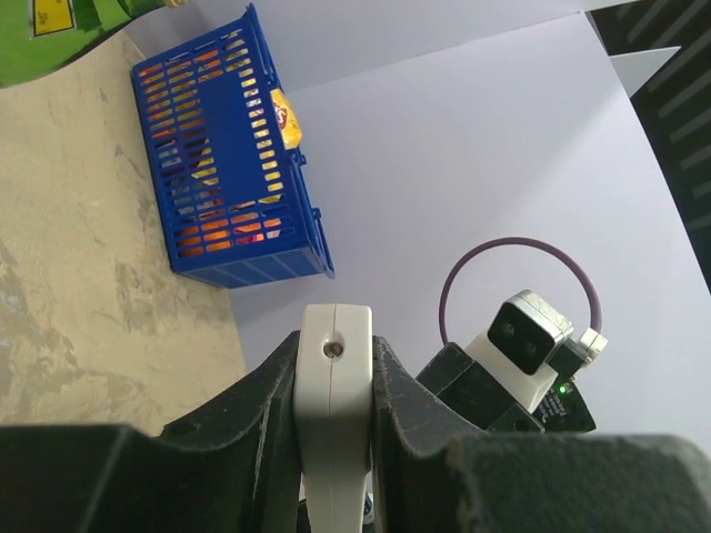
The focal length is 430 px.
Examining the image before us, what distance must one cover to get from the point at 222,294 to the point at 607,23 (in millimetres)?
3405

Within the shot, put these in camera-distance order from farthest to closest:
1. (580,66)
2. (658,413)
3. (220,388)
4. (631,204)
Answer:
(580,66) → (631,204) → (658,413) → (220,388)

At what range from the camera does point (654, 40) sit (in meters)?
2.87

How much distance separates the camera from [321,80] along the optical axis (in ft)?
3.10

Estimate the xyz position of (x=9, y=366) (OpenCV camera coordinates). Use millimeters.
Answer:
(-239, 66, 289)

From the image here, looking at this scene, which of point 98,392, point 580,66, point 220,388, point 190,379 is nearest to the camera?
point 98,392

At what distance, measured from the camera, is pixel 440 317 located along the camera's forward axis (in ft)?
2.72

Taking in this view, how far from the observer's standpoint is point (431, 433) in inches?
2.72

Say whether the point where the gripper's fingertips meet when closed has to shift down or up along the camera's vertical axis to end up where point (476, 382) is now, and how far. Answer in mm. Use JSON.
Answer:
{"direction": "down", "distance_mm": 48}

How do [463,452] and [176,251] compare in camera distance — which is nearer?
[463,452]

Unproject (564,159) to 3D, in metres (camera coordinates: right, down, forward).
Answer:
(0.418, -0.229, 0.889)

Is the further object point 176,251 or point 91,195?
point 176,251

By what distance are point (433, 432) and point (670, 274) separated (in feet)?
3.12

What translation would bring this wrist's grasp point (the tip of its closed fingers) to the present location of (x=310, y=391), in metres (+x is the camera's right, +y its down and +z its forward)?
(-0.005, 0.006, -0.040)

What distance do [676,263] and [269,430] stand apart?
97.2 cm

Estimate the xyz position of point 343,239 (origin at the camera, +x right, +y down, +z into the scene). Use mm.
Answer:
(-38, -63, 884)

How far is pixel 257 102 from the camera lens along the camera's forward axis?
23.82 inches

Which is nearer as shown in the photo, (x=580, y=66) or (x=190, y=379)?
(x=190, y=379)

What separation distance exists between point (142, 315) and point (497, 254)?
642 mm

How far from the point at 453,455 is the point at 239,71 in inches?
26.79

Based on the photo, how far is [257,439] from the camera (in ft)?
0.23

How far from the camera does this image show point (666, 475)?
0.03 meters

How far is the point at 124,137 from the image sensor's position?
564 millimetres

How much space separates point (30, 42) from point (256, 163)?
33.9cm

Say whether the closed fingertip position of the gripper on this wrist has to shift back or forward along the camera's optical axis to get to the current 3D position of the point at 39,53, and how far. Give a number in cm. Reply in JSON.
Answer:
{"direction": "forward", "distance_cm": 11.9}

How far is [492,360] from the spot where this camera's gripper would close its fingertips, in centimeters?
17.8

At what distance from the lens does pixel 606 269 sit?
834 millimetres
